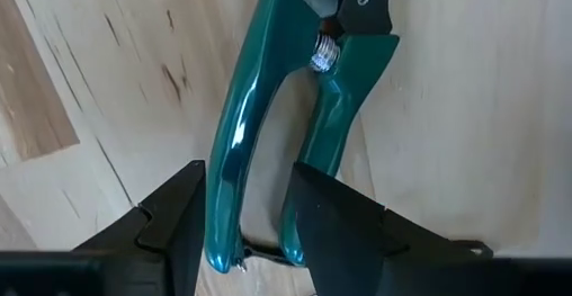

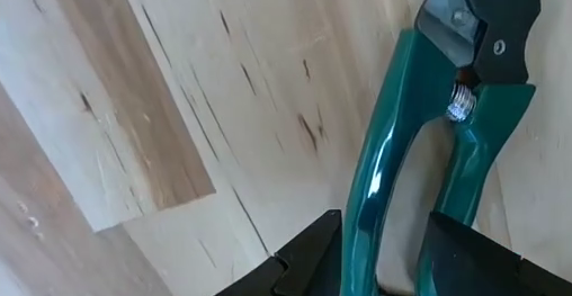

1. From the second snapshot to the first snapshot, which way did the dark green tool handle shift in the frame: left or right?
left
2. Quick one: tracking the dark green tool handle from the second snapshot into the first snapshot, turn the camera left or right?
left
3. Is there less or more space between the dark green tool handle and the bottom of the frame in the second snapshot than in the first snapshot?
less
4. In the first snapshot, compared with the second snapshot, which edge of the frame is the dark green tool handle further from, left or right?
right
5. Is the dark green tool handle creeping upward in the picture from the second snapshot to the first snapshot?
yes
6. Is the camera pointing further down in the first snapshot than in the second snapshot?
yes
